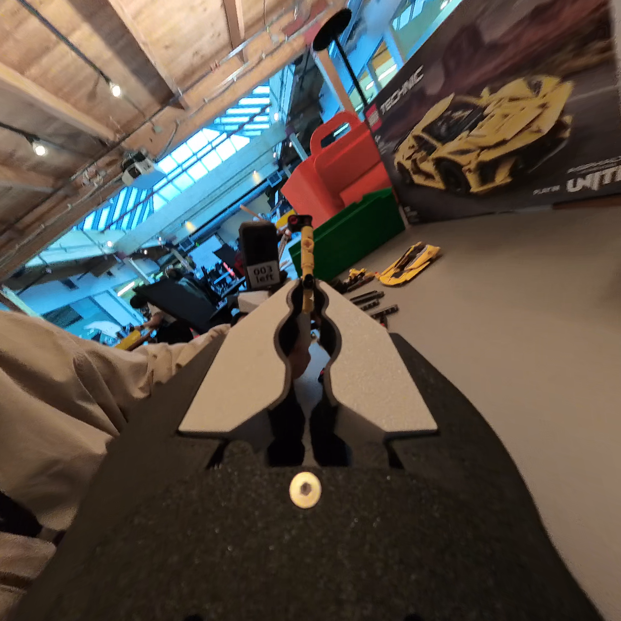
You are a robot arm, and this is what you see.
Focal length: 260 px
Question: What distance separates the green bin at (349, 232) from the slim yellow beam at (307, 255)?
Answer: Approximately 0.482 m.

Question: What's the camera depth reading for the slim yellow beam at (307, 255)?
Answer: Somewhere near 0.154 m.

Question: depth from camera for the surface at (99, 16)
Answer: About 2.624 m.

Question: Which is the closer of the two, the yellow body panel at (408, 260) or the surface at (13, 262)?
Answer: The nearer one is the yellow body panel at (408, 260).

